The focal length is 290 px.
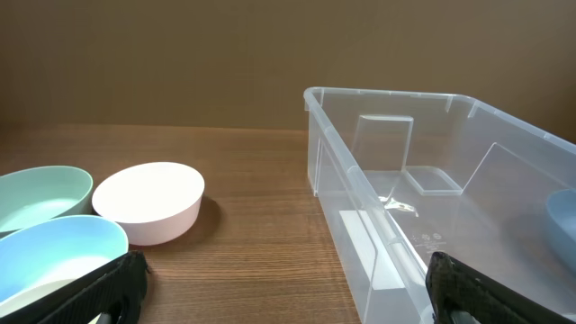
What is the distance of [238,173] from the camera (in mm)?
465

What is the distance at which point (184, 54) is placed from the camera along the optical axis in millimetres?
535

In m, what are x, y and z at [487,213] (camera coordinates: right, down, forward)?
(0.281, 0.072, 0.409)

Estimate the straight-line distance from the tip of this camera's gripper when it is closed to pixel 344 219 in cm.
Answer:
21.1

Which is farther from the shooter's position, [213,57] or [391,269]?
[213,57]

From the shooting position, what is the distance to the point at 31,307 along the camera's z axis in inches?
2.38

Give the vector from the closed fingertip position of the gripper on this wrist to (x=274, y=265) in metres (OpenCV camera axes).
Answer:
(-0.015, 0.076, 0.216)

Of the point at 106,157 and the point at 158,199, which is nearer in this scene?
the point at 158,199

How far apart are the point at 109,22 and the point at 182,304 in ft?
1.591

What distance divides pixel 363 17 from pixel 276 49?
168mm

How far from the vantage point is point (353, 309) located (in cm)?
27.4

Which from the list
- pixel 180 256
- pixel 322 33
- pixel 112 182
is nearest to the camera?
pixel 180 256

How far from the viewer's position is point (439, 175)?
49.8 centimetres

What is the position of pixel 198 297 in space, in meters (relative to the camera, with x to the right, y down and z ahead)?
(-0.084, 0.126, 0.272)

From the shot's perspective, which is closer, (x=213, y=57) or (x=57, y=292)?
(x=57, y=292)

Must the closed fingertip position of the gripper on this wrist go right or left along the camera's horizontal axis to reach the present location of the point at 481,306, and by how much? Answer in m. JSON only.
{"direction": "right", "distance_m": 0.047}

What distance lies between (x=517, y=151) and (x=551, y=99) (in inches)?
17.16

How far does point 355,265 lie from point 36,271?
0.299 metres

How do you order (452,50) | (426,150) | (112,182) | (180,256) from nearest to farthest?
(180,256) < (112,182) < (426,150) < (452,50)

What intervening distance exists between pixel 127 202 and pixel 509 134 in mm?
508

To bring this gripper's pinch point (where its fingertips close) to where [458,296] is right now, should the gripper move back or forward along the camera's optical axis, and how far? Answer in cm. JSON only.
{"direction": "back", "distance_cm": 1.7}

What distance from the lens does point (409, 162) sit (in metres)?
0.503

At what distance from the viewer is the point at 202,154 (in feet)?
1.672

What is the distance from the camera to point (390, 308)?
18.8 cm

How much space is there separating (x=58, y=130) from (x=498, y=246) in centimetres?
74.0

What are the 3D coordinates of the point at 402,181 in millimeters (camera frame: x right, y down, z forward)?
(186, 30, 474)

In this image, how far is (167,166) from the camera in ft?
1.262
